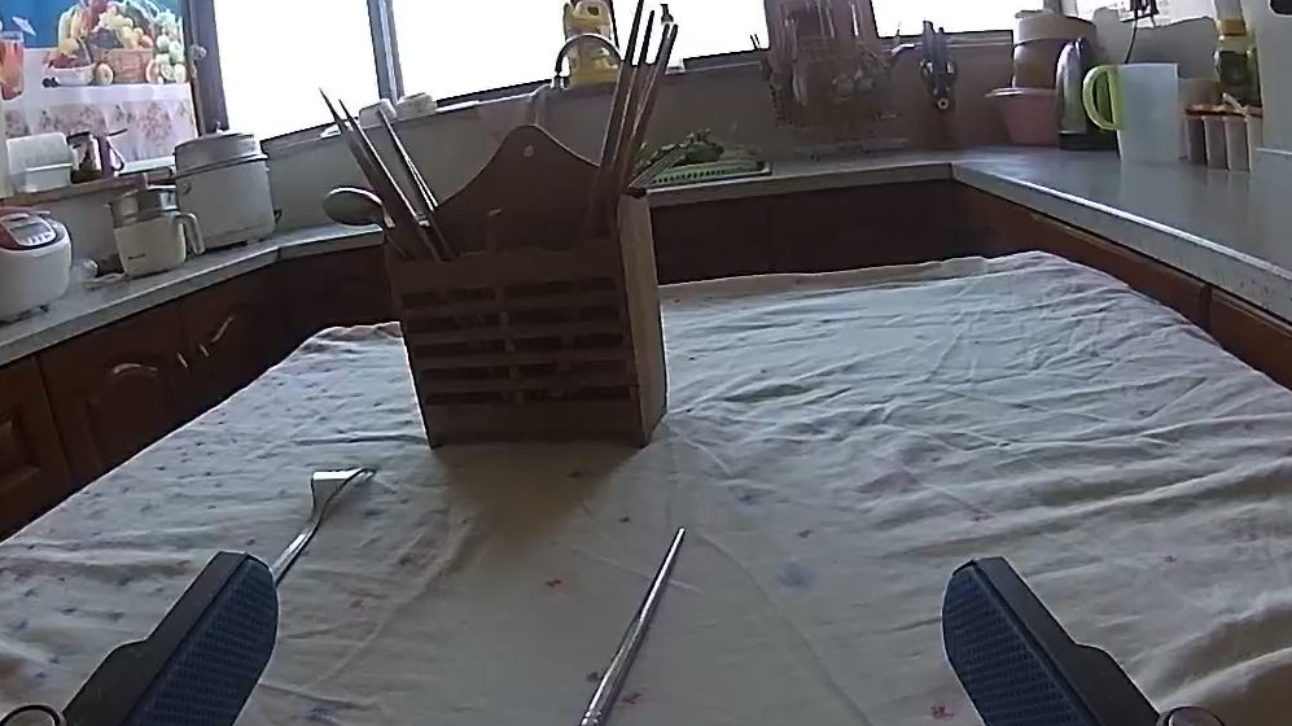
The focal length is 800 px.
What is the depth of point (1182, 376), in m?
0.38
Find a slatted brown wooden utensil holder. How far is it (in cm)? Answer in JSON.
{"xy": [535, 333], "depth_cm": 44.5}
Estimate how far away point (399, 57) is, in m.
2.30
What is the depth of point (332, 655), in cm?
27.3
